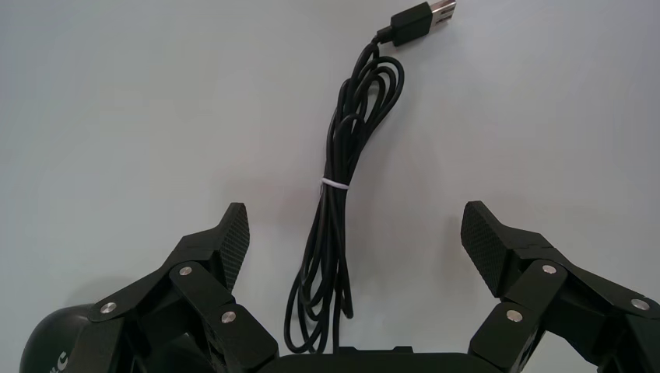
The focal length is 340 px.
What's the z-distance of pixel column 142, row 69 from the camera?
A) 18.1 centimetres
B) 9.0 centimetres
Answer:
A
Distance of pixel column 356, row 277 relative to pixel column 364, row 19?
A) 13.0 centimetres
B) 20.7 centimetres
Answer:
A
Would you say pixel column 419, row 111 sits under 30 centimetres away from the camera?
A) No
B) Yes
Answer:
B
